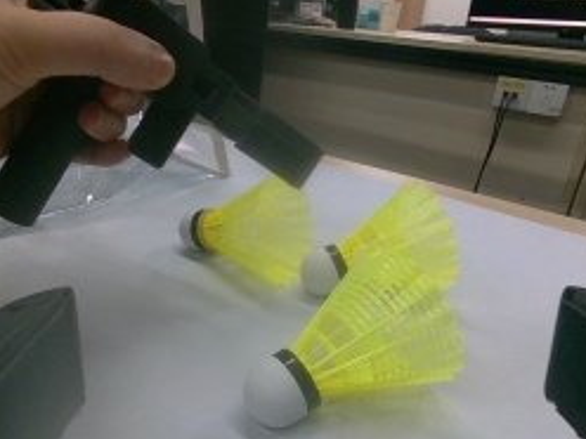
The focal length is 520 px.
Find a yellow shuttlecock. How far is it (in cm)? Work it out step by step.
Position in the image: (381, 341)
Endpoints: (269, 357), (450, 304)
Size in the image = √((450 − 269)² + (357 − 304)²) = 189 px
True size ≈ 7.2 cm
Distance = focal length × true size ÷ size in the image = 520 × 7.2 ÷ 189 = 19.8 cm
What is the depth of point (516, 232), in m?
0.39
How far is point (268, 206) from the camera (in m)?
0.30
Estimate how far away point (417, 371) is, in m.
0.20
